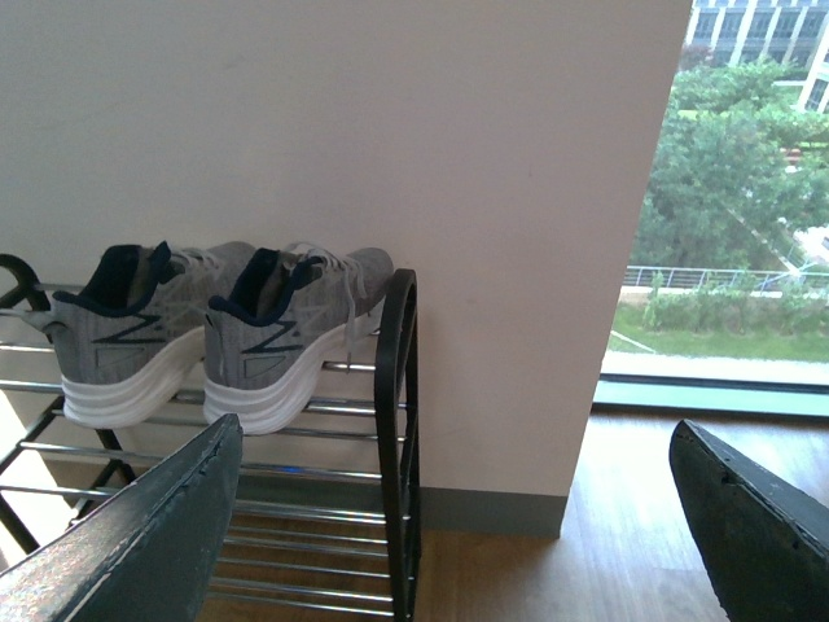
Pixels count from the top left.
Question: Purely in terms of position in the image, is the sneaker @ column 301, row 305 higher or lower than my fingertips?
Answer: higher

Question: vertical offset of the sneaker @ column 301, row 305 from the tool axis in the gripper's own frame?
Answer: 13.1 cm down

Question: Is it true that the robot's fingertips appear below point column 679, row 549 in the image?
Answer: no

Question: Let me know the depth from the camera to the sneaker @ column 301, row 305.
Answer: 41.8 cm

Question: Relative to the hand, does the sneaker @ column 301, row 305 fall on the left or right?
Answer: left

